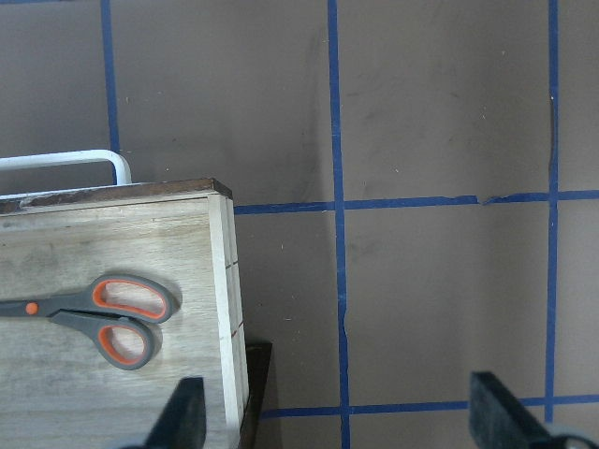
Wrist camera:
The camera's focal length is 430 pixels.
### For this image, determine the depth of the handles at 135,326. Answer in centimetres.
36.1 centimetres

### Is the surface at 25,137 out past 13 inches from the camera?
yes

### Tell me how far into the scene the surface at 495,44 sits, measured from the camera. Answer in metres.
0.464 metres

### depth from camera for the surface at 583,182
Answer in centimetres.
47.9 centimetres

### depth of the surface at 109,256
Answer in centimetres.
37.5 centimetres

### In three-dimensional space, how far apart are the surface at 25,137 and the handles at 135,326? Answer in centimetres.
27.0 centimetres

